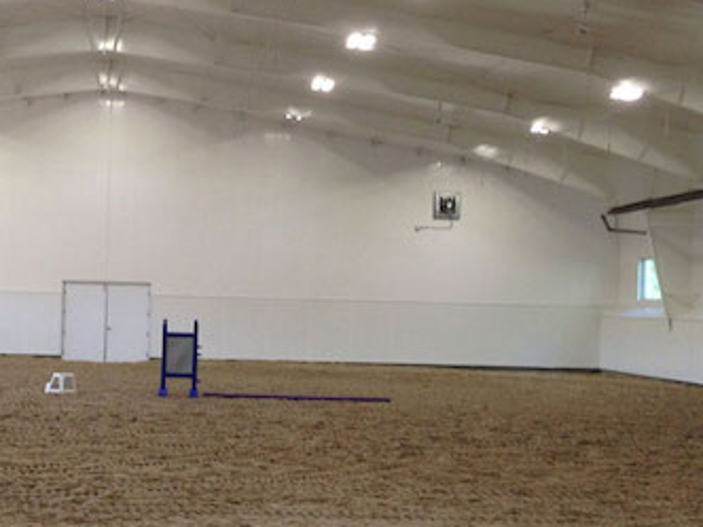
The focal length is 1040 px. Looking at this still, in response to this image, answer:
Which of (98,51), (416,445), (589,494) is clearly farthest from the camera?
(98,51)

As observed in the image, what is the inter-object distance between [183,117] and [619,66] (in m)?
11.6

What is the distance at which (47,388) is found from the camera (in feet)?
54.6

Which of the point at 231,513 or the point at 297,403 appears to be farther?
the point at 297,403

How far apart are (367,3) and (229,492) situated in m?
10.5

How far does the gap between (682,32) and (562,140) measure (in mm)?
9265

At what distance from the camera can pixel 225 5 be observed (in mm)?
16919

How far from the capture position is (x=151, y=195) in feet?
83.8

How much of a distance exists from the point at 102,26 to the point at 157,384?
7.19 m

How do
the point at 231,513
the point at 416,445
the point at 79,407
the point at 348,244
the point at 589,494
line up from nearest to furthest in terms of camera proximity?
the point at 231,513
the point at 589,494
the point at 416,445
the point at 79,407
the point at 348,244

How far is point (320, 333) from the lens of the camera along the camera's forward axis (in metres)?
26.5

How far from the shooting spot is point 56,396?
15.8m

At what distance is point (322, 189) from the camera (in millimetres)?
26492

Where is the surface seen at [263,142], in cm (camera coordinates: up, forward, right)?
(304, 2613, -225)

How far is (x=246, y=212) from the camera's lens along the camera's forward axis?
2607 cm

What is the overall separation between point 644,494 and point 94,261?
18289 mm

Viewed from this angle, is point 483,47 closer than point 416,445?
No

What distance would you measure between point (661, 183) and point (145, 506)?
20.3 meters

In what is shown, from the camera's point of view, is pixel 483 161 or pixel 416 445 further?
pixel 483 161

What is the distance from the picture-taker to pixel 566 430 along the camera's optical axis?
14320mm

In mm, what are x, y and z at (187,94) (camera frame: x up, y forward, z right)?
(4100, 24865, -3989)

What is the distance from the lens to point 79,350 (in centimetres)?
2547

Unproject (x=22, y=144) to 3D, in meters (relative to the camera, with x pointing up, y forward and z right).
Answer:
(2.95, 24.99, -8.17)
